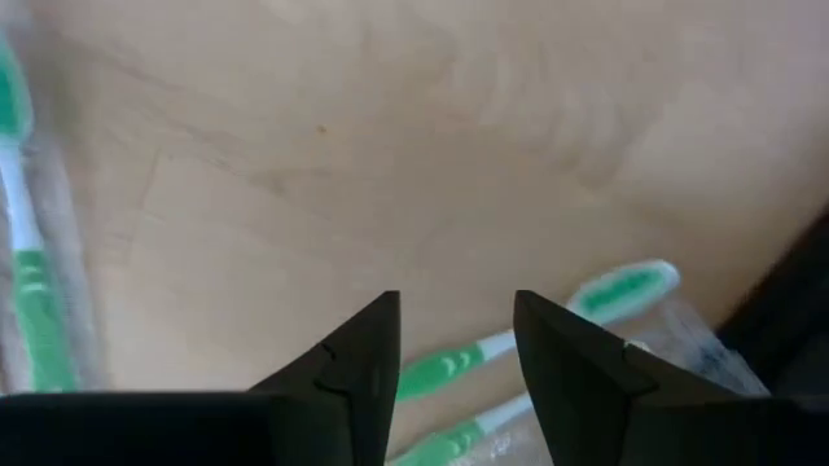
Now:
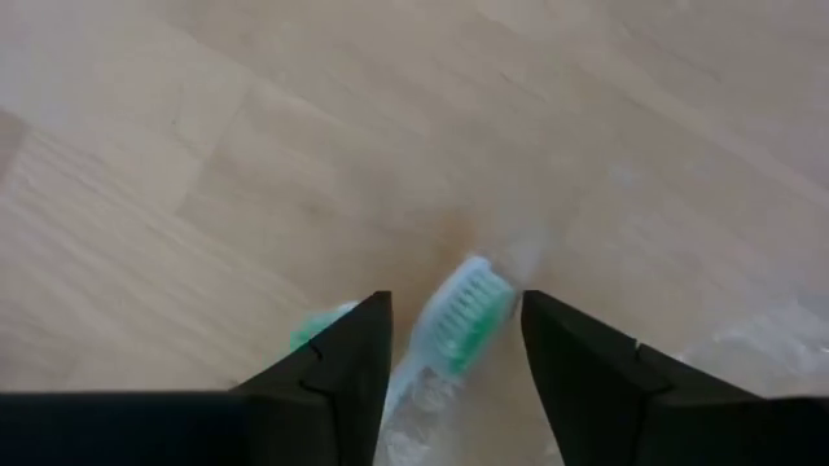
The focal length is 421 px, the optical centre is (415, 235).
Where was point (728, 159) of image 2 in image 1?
out of view
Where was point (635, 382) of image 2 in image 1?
on the gripper
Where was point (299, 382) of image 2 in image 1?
on the gripper
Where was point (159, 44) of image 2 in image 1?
out of view
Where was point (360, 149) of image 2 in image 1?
out of view
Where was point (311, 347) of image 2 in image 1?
on the gripper
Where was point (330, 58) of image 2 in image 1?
out of view
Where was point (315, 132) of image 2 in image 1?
out of view
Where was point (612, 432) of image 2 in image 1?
on the gripper
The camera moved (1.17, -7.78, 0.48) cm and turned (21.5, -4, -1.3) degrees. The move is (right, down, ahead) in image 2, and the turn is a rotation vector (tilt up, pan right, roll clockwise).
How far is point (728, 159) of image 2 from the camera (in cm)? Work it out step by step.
Same point in image 1: out of view, so can't triangulate
Depth ≈ 12.0 cm
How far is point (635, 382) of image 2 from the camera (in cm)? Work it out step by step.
Same point in image 1: it moves with the camera, so can't triangulate
Depth ≈ 6.1 cm
